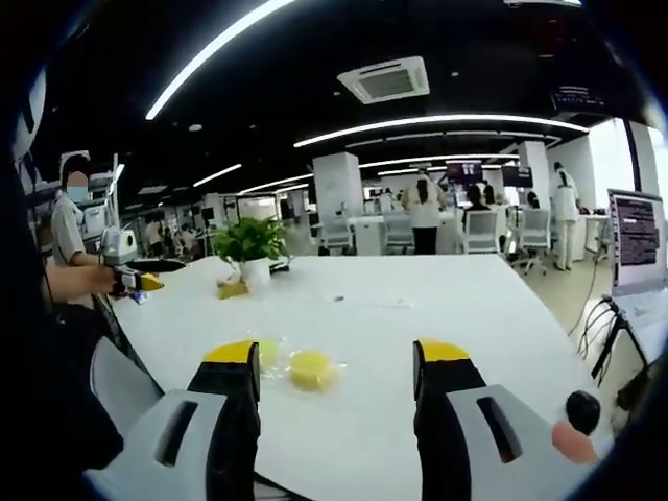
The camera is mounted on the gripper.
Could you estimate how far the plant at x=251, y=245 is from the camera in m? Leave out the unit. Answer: 0.88
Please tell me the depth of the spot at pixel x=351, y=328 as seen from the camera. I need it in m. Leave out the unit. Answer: 0.55
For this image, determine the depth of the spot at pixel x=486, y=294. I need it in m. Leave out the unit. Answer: 0.58
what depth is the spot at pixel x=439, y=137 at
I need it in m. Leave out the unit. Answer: 4.68
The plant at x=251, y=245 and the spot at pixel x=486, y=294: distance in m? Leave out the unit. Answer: 0.91
